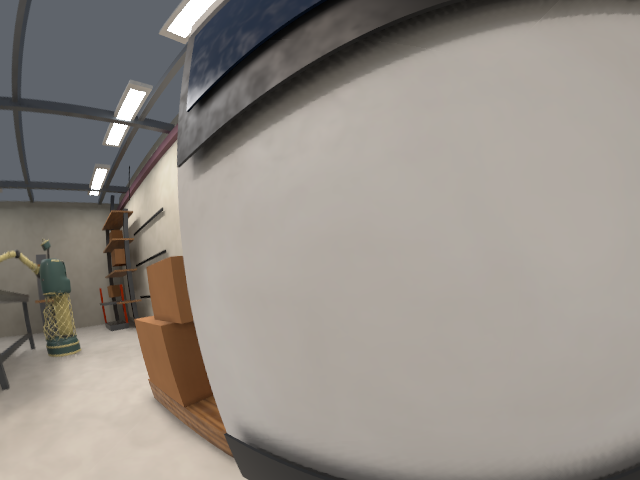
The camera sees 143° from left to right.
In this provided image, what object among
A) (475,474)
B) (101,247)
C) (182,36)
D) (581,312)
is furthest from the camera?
(101,247)

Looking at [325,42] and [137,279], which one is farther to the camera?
[137,279]

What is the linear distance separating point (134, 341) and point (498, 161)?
14.269 ft

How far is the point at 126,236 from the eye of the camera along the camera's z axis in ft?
14.298

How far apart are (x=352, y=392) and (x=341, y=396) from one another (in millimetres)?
15

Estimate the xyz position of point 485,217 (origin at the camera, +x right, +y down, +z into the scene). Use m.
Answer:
(0.113, -0.015, 0.150)

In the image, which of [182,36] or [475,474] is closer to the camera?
[475,474]

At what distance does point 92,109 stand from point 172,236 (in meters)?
2.418

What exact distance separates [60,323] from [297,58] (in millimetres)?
4312

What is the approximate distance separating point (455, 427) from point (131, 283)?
580.0cm

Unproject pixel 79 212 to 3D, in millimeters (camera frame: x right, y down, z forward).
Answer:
(-6631, -758, 4854)

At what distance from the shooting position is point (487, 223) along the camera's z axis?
5.90 inches

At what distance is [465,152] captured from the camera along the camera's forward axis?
0.511 feet

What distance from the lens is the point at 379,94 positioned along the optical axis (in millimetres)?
190

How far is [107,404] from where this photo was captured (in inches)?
40.58

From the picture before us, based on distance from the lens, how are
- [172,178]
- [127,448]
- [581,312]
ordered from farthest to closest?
[172,178]
[127,448]
[581,312]

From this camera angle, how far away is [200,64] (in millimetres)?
301

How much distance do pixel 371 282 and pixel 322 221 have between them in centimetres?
6.8

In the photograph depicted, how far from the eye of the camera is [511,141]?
5.33 inches

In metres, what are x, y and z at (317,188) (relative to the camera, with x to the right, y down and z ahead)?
(-0.002, -0.046, 0.228)

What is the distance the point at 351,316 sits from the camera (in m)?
0.211

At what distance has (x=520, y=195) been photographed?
0.135 metres

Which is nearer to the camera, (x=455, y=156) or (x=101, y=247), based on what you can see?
(x=455, y=156)
